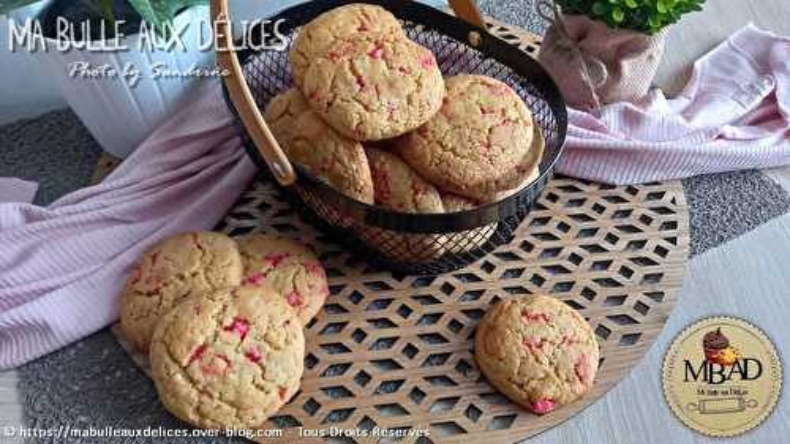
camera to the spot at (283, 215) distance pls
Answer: 73.4 cm.
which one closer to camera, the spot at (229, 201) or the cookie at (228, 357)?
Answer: The cookie at (228, 357).
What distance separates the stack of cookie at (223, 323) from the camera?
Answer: 61.5 cm.
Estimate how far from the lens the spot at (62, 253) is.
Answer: 68.8 cm.
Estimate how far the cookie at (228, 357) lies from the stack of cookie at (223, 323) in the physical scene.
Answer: 2.0 cm.
